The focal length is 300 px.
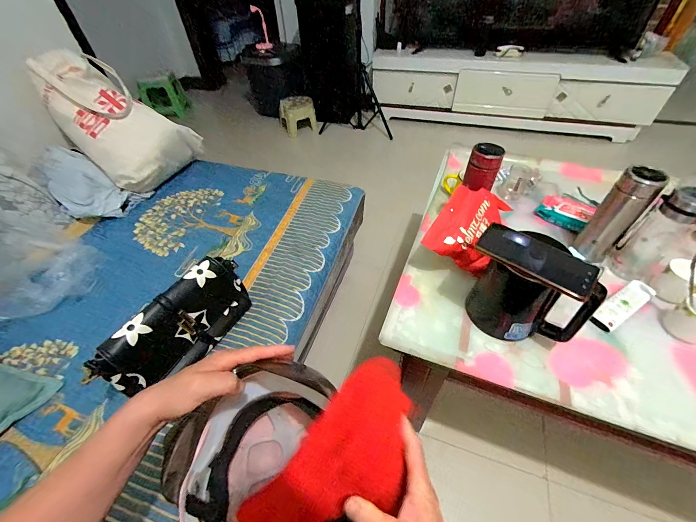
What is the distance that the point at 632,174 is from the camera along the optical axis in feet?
1.86

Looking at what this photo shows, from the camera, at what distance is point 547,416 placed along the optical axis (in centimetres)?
85.5

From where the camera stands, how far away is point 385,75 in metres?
2.11

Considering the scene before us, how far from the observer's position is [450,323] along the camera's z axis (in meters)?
0.59

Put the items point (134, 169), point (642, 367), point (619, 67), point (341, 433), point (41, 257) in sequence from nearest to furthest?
1. point (341, 433)
2. point (642, 367)
3. point (41, 257)
4. point (134, 169)
5. point (619, 67)

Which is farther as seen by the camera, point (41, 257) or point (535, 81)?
point (535, 81)

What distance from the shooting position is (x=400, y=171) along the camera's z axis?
234.7 centimetres

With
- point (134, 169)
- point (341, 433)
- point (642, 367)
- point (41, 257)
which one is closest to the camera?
point (341, 433)

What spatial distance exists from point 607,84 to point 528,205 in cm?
167.0

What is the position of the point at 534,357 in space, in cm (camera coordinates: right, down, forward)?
(33.6, 17.4, 54.7)

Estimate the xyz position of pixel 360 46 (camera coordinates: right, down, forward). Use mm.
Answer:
(78, -1386, 1953)

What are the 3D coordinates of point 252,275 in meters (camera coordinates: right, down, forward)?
(-0.246, 0.036, 0.774)

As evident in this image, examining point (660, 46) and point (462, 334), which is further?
point (660, 46)

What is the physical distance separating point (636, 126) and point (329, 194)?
2164 mm

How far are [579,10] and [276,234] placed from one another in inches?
92.24

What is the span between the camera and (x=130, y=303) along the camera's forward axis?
869 millimetres

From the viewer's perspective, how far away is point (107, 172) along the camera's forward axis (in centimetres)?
91.8

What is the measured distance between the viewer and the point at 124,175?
92.2cm

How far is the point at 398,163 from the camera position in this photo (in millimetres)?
2330

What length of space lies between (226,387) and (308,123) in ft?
7.32

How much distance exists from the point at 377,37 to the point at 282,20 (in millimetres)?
757

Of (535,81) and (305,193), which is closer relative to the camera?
(305,193)

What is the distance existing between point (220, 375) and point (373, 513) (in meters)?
0.20
